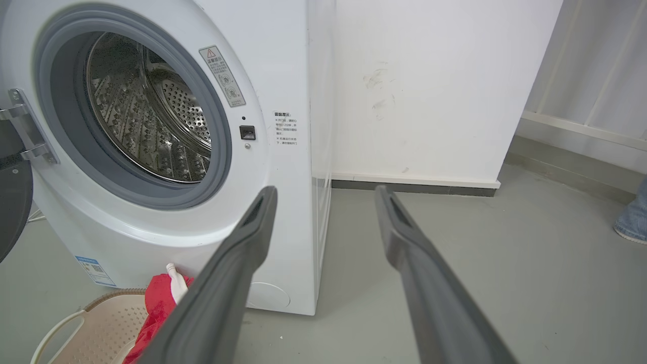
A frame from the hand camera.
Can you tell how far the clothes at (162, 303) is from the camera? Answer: 0.491 m
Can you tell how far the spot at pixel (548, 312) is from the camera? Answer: 0.614 m
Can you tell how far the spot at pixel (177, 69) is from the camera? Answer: 0.339 m
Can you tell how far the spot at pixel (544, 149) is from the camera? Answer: 1.335 m
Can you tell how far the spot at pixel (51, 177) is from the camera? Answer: 0.475 m
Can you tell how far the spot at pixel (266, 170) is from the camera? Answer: 0.392 m
